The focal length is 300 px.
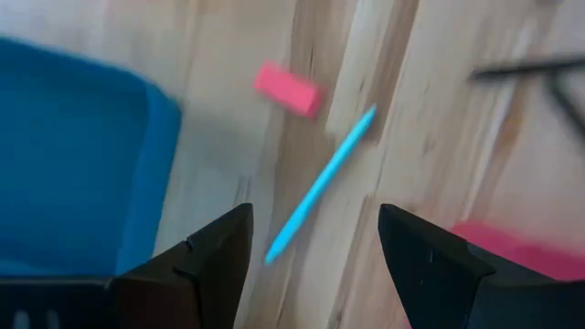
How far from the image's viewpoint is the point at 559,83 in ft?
0.729

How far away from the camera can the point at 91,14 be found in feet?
0.717

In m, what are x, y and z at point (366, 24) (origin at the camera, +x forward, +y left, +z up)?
(0.219, -0.053, 0.107)

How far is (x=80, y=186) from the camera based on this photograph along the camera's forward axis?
23.4 cm

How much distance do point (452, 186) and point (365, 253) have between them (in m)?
0.088

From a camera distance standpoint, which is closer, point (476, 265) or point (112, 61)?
point (476, 265)

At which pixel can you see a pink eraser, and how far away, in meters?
(288, 89), 0.222 meters

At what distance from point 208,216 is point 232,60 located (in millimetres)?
123

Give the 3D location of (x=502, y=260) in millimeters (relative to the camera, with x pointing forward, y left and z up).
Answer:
(67, -47, -21)

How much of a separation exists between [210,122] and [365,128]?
0.119 metres

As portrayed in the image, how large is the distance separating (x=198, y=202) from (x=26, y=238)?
0.146 metres

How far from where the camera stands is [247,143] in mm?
231

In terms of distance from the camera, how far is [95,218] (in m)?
0.238

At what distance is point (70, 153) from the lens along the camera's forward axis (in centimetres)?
23.0

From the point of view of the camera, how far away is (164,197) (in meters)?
0.237

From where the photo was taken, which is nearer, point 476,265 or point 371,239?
point 476,265

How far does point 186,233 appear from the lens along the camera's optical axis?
0.241m

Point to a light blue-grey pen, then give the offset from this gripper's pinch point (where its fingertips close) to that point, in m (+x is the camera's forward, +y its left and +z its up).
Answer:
(319, 183), offset (0.121, -0.009, 0.007)
